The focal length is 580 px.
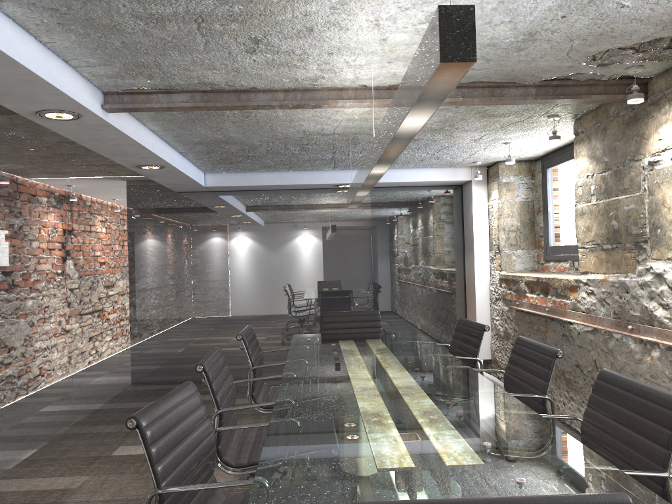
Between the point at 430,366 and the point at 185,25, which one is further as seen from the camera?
the point at 430,366

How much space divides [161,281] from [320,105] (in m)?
3.73

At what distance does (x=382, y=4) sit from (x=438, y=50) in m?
1.05

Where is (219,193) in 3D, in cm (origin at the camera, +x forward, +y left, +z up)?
(621, 124, 63)

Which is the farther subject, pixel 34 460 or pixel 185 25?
pixel 34 460

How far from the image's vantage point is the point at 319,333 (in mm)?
6230

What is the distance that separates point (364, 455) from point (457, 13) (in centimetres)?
113

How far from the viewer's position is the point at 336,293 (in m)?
6.25

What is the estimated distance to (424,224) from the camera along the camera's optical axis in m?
6.27

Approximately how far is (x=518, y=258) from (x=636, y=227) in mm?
2393

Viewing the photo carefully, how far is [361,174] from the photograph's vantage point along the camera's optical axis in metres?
3.00

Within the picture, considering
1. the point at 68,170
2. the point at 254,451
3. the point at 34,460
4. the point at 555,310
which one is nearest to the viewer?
the point at 254,451

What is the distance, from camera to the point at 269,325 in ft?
20.4

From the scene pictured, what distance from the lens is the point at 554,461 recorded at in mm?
1514

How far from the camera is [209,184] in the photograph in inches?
229

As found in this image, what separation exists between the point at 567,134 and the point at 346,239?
2.57 meters

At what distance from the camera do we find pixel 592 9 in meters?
2.16

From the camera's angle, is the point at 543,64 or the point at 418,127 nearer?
the point at 418,127

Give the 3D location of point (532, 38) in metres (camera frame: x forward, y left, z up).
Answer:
(2.44, -0.82, 0.90)

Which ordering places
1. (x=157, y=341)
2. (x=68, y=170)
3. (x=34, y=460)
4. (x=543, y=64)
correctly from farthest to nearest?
(x=157, y=341) > (x=68, y=170) > (x=34, y=460) > (x=543, y=64)

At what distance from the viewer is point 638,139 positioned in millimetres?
3173

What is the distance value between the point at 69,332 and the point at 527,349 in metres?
3.57

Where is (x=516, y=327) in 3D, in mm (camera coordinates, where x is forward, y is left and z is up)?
(5116, -1589, -666)
